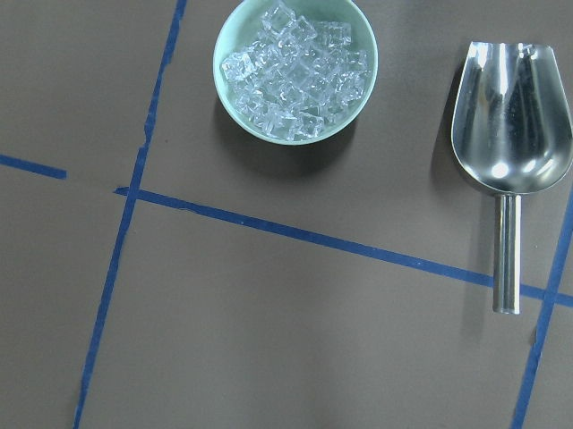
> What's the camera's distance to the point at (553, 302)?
About 14.7 inches
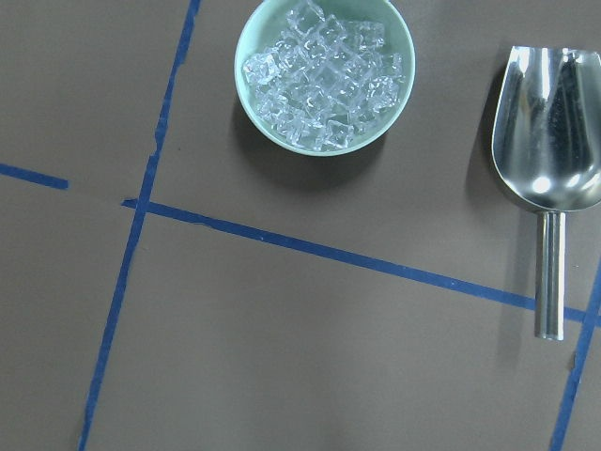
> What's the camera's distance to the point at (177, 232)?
About 15.3 inches
